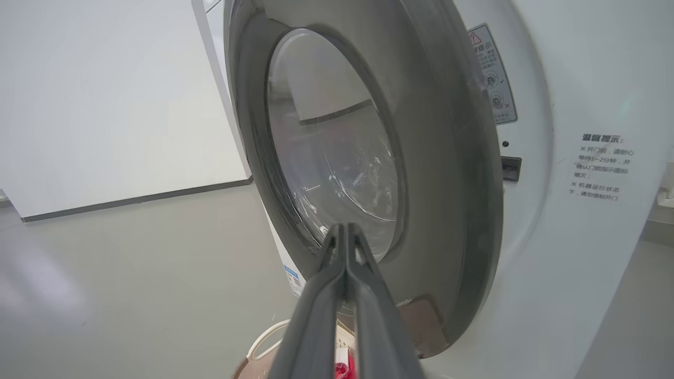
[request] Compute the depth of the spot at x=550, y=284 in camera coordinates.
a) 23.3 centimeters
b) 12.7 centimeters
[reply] a
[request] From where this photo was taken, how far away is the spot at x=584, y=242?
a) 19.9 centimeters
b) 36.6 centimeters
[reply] a
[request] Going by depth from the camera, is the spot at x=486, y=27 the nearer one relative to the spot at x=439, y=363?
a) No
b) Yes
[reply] b
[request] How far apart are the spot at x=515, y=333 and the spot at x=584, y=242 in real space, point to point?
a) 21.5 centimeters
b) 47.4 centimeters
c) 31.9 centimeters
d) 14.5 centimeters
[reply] d
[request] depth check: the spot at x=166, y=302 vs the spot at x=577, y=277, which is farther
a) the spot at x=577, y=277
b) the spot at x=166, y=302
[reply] b
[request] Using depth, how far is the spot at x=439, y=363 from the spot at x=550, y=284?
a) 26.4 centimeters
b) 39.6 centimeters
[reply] a
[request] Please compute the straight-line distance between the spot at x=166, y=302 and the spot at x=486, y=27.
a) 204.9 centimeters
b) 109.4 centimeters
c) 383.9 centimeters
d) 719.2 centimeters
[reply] b
